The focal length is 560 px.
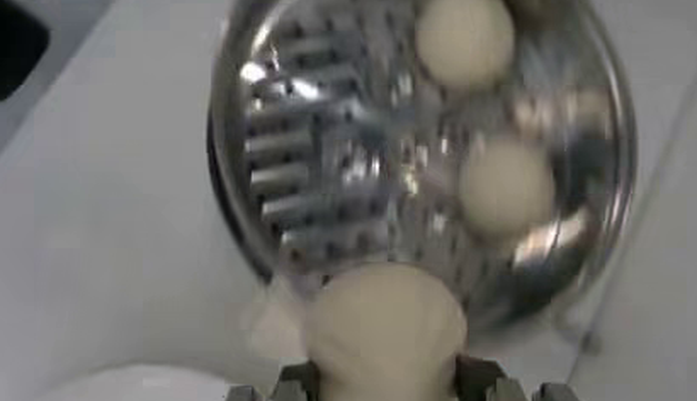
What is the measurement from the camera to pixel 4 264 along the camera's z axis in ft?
1.58

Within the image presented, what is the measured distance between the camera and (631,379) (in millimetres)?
514

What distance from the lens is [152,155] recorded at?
527mm

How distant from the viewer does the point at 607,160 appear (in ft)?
1.31

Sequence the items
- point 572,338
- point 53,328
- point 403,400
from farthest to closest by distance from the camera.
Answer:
1. point 572,338
2. point 53,328
3. point 403,400

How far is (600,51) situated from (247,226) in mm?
282

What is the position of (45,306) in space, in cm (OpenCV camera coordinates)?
(-26.1, 9.2, 48.2)

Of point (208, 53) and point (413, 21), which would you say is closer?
point (413, 21)

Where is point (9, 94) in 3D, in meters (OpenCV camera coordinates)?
(-0.566, -0.176, 0.963)

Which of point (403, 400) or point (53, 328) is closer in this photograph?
point (403, 400)

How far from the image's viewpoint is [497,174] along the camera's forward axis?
39.5 cm

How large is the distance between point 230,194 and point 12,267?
0.24 m

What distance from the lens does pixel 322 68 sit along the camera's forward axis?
42.3 cm

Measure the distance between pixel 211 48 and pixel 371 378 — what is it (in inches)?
16.95

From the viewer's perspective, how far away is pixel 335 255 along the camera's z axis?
401 mm

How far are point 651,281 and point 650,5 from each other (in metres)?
0.35

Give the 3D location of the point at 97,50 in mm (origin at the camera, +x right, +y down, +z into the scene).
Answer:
(-231, -138, 534)

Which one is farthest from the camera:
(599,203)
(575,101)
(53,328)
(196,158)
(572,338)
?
(572,338)

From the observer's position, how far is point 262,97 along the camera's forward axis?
0.41 meters

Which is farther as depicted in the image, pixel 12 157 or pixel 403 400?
pixel 12 157

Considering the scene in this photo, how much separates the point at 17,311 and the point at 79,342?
5.6 centimetres

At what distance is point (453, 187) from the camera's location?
42.5 cm

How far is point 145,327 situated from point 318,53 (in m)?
0.28
